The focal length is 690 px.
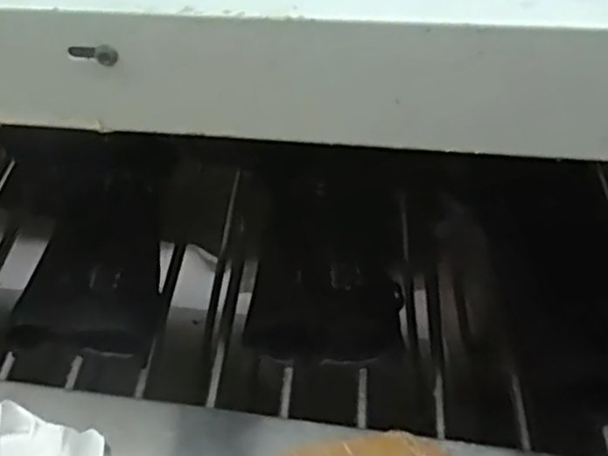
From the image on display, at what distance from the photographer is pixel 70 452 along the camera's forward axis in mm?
509

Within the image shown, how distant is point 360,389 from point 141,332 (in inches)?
7.92

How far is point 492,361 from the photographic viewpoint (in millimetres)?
646

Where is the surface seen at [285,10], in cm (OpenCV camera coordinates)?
(-1.1, -11.1, 34.5)

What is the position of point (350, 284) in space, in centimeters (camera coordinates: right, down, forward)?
(3.7, 4.9, 65.0)

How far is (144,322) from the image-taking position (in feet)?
2.099

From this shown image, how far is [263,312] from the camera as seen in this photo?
653 millimetres

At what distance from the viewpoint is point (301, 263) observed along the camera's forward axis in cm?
64.6

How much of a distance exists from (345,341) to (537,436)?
17.0 centimetres

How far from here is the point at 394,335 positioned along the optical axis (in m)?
0.646

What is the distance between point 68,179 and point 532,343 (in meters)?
0.464

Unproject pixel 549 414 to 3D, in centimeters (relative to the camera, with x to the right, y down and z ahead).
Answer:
(19.7, 15.2, 63.0)

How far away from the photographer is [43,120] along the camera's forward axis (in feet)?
1.307

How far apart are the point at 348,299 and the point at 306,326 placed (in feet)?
0.147

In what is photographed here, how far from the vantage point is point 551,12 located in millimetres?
345

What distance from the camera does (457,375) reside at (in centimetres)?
64.4
